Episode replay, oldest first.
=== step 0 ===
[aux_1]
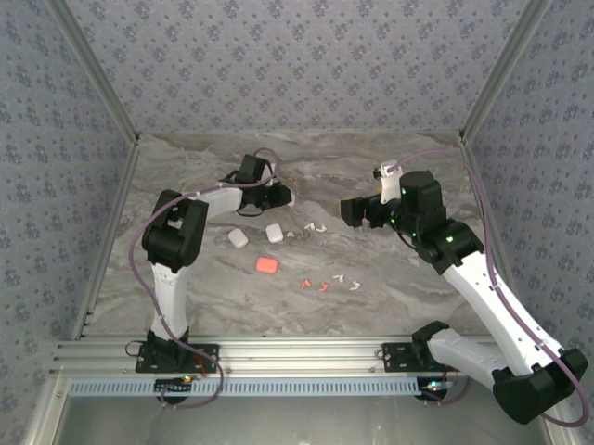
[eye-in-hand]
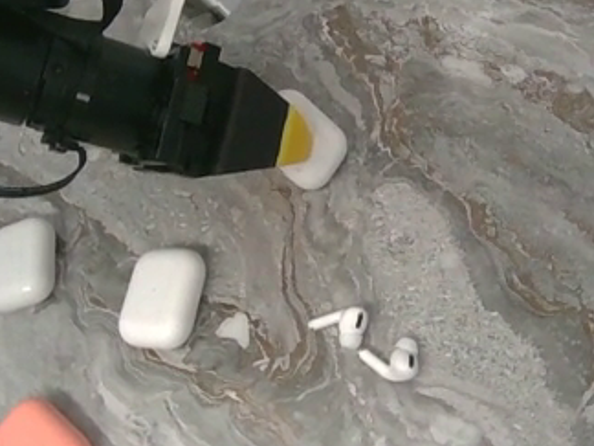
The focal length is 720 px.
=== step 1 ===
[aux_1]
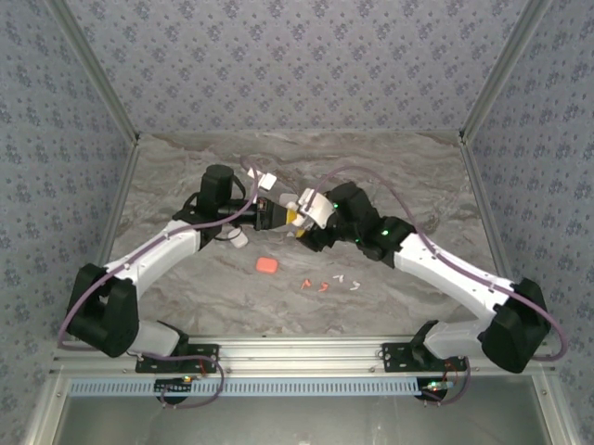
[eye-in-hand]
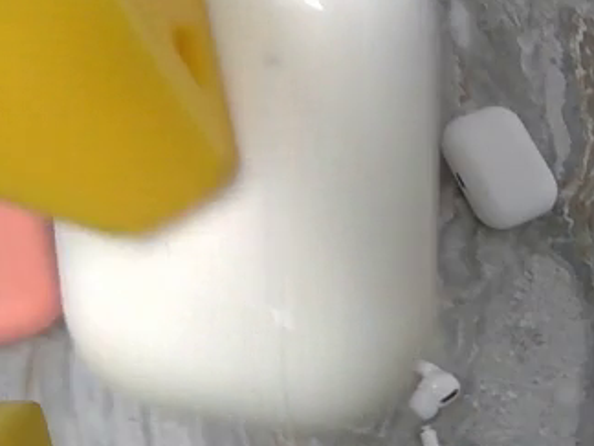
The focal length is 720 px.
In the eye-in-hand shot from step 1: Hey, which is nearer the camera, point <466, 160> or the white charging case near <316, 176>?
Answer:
white charging case near <316, 176>
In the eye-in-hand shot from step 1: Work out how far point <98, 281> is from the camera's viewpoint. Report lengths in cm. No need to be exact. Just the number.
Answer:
8
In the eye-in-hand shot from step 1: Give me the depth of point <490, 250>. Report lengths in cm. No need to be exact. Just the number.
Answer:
34
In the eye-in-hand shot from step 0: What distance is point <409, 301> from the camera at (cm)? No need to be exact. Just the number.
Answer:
40
